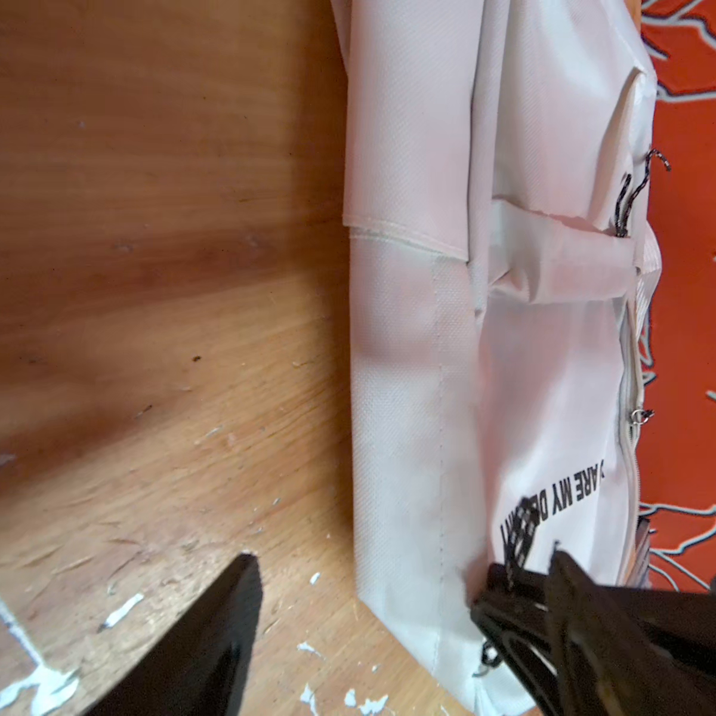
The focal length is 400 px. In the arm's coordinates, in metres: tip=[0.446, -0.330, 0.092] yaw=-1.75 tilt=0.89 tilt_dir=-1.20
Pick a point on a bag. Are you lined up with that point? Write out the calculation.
Bag: pixel (414, 372)
Going straight down, the gripper lands at: (251, 491)
Offset right in the picture ~ 0.040 m
Offset up in the picture ~ 0.040 m
Picture right, in the arm's axes = (cos(yaw), sin(yaw)) = (cos(-1.75), sin(-1.75)) = (-0.178, -0.984)
Picture up, in the arm's axes = (-sin(yaw), cos(yaw)) = (0.984, -0.178)
Move = offset right * picture right + offset up * picture up = 0.040 * (-0.178, -0.984) + 0.040 * (0.984, -0.178) = (0.032, -0.046) m
Target = tip + move = (0.446, -0.330) + (0.032, -0.046) = (0.478, -0.376) m
Distance to move = sqrt(0.032**2 + (-0.046)**2) = 0.056 m
Lined up (within 0.02 m)? 0.056 >= 0.02, so no
